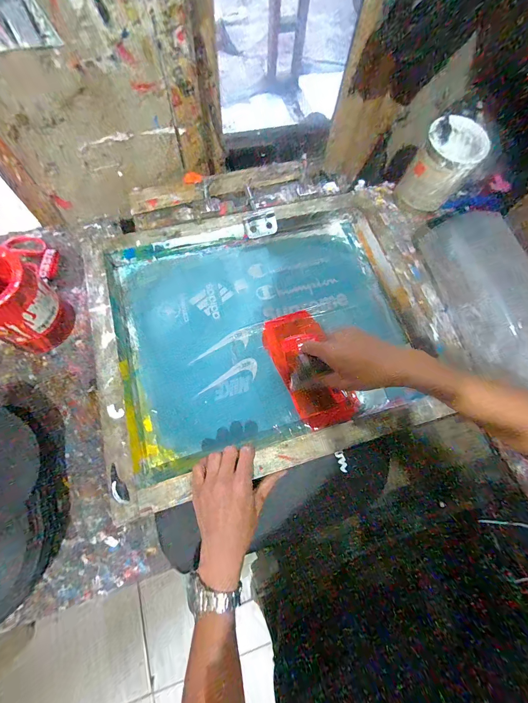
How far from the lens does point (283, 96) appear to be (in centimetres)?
208.6

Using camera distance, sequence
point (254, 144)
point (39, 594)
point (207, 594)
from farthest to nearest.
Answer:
1. point (254, 144)
2. point (39, 594)
3. point (207, 594)

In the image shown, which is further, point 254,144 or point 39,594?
point 254,144

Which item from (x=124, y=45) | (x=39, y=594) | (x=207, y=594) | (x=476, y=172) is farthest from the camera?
(x=476, y=172)

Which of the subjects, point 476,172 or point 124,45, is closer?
point 124,45

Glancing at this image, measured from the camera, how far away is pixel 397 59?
0.625m

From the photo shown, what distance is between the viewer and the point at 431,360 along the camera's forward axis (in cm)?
49.8

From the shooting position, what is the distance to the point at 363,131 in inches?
29.54

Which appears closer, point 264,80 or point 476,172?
point 476,172

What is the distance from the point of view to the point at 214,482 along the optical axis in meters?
0.377

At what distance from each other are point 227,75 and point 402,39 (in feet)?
7.055

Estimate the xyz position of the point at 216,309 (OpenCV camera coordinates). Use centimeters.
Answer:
(-8.7, -7.9, 54.6)

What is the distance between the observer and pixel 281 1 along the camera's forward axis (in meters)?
1.717

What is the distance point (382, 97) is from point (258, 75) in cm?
194.0

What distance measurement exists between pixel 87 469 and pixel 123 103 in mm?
609

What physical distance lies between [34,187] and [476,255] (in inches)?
34.59

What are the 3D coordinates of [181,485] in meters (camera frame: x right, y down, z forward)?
(-0.111, 0.182, 0.398)

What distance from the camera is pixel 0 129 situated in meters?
0.488

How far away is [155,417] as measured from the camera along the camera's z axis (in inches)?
18.33

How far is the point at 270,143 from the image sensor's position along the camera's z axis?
2.597 feet

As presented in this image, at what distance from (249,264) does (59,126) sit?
39.9 centimetres

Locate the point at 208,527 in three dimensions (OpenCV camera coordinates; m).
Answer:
(-0.069, 0.216, 0.361)

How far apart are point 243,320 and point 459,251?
443 mm
